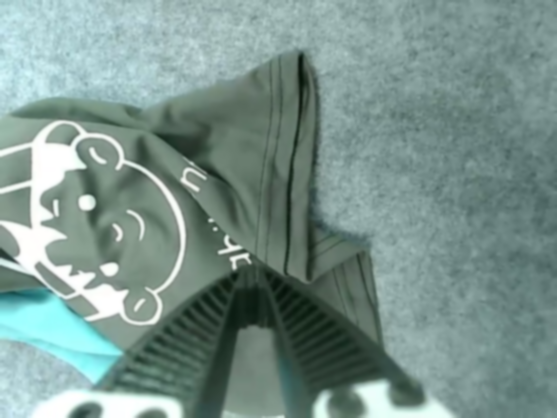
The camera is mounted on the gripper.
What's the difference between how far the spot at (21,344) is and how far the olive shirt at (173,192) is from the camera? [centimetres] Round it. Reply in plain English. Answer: Roughly 5 cm.
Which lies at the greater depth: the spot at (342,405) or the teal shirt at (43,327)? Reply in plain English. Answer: The teal shirt at (43,327) is farther.
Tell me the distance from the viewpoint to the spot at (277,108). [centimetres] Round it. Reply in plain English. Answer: 25 cm, roughly.
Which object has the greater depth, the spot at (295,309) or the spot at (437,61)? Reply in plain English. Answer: Farther: the spot at (437,61)
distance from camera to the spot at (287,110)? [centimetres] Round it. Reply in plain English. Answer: Somewhere near 25 cm.
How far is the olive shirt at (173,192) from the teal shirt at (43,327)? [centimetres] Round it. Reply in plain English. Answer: Best guess: 12 cm.
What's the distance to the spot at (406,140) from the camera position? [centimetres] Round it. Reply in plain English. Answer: Close to 25 cm.
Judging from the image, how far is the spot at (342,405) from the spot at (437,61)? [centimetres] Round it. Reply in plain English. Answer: It's about 23 cm.
